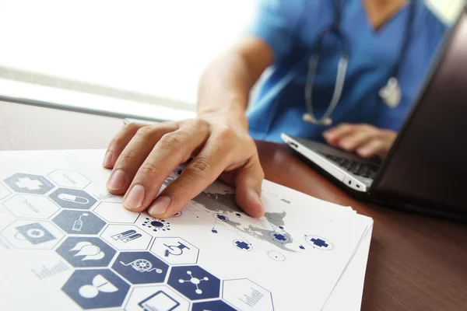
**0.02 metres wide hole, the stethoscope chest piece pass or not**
No

